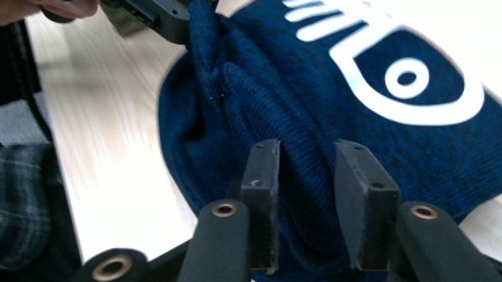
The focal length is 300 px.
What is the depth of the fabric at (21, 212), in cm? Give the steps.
True span ~ 10.8 cm
Endpoints: (21, 147), (21, 267)
Span in the image = 267 - 147 = 120 px
Distance from the camera = focal length * true span / span in the image = 300 * 10.8 / 120 = 27.0 cm
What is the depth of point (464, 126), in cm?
13.6
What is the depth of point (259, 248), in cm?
7.3
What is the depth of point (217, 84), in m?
0.154
